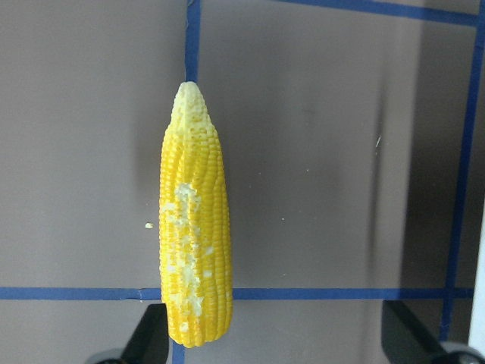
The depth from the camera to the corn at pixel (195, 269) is 236 millimeters.
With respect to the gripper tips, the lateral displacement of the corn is 46 millimeters to the left.
